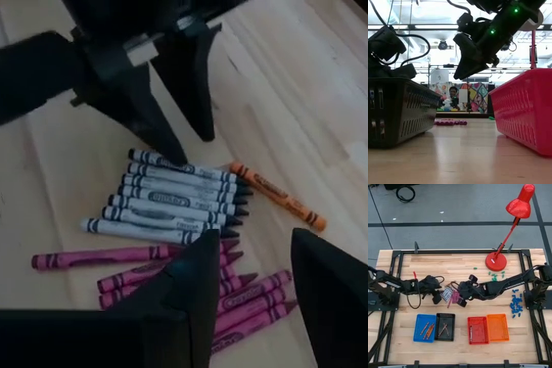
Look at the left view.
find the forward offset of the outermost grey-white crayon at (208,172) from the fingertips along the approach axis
Around 13.5 cm.
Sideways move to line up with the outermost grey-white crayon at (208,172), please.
Left 2.2 cm.
